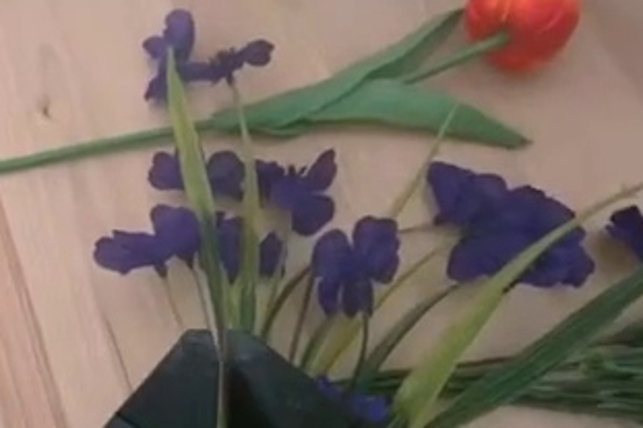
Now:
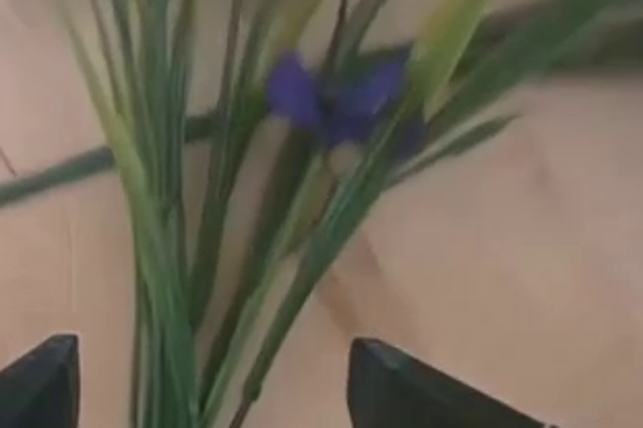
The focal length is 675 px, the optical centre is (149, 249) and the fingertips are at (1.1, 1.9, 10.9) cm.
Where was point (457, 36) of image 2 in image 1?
[442, 371]
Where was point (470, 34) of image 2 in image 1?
[450, 371]
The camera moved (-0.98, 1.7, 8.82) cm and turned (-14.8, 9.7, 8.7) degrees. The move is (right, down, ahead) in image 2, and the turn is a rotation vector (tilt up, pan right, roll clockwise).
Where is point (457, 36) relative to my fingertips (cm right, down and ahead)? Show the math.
Same point in image 1: (442, 371)
Lens distortion: small
Without the rotation = (442, 371) rotated by (14.8, -9.7, -8.7) degrees = (314, 159)
Disparity in x = 314 - 457 = -143 px
Pixels from centre = 314 - 149 = 165 px
Depth = (focal length * move right - pixels from centre * move ahead) / disparity = (675 * (-0.98) - 165 * 8.82) / (-143) = (-661.5 - 1455.3) / (-143) = -2116.8 / (-143) = 14.8 cm
Right of the camera = (x - centre x) * depth / focal length = (457 - 149) * 14.8 / 675 = 6.8 cm
Down from the camera = (y - centre y) * depth / focal length = (36 - 249) * 14.8 / 675 = -4.7 cm
Offset = (right, down, depth) - fingertips = (6.8, -4.7, 14.8) - (1.1, 1.9, 10.9) = (5.7, -6.6, 3.9) cm
Between the fingers? no
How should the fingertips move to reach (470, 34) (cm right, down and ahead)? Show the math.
Same point in image 1: (450, 371)
Lens distortion: small
Without the rotation = (450, 371) rotated by (14.8, -9.7, -8.7) degrees = (321, 158)
Disparity in x = 321 - 470 = -149 px
Pixels from centre = 321 - 149 = 172 px
Depth = (focal length * move right - pixels from centre * move ahead) / disparity = (675 * (-0.98) - 172 * 8.82) / (-149) = (-661.5 - 1517.04) / (-149) = -2178.54 / (-149) = 14.6 cm
Right of the camera = (x - centre x) * depth / focal length = (470 - 149) * 14.6 / 675 = 6.9 cm
Down from the camera = (y - centre y) * depth / focal length = (34 - 249) * 14.6 / 675 = -4.7 cm
Offset = (right, down, depth) - fingertips = (6.9, -4.7, 14.6) - (1.1, 1.9, 10.9) = (5.8, -6.6, 3.7) cm
Between the fingers? no
